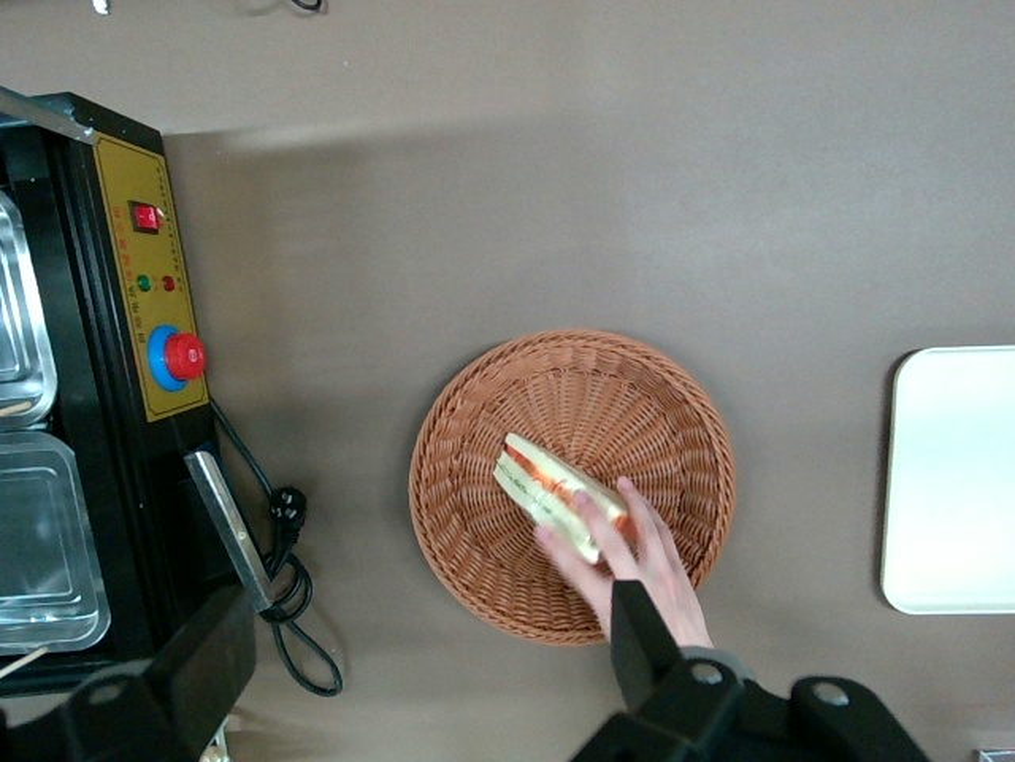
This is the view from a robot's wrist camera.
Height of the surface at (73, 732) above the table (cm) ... 50.7
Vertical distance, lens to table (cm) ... 59.3
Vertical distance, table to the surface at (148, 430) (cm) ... 10.8
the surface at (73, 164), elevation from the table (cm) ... 13.2
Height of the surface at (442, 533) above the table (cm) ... 4.1
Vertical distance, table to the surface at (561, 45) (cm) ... 0.0
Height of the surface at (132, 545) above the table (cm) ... 13.8
